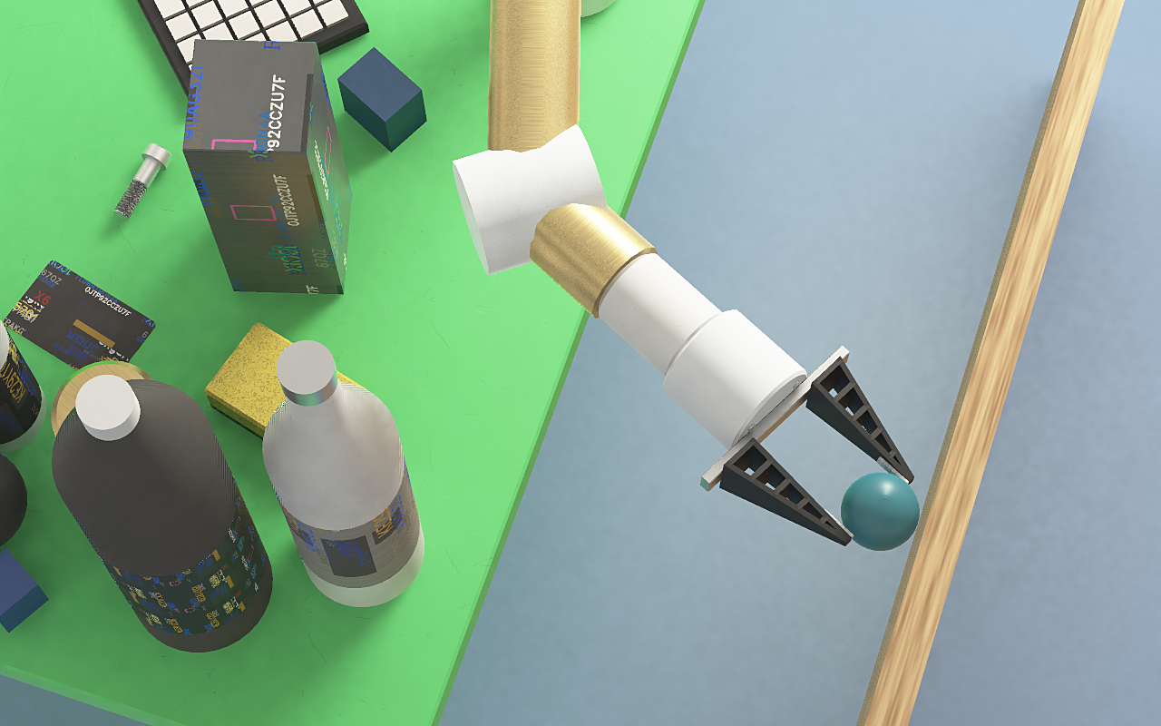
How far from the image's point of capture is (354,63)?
5.462ft

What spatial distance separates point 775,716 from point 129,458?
3.264 feet

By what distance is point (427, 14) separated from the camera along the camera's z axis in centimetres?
172.8

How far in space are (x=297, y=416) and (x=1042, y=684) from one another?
3.437 feet

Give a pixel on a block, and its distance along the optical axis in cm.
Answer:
(382, 99), 165.4 cm

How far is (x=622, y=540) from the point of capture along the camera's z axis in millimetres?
2251

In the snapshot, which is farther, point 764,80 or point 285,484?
point 764,80

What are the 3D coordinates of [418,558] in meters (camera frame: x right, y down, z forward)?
(-0.100, 0.120, 1.564)

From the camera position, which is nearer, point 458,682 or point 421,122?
point 421,122

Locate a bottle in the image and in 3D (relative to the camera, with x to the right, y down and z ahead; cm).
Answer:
(342, 482), at (-13.0, 6.5, 138.5)

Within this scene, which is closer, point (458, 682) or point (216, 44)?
point (216, 44)

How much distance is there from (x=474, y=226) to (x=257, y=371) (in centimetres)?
30.5

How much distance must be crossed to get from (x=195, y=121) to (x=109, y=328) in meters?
0.224

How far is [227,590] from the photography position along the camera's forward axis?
1.483 meters

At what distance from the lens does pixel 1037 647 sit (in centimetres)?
220.6

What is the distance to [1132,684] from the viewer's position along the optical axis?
2192mm

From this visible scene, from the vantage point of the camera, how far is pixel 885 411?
2.292 metres

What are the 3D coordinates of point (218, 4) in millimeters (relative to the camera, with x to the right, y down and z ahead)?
(-245, -242, 1718)

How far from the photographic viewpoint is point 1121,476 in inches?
89.13
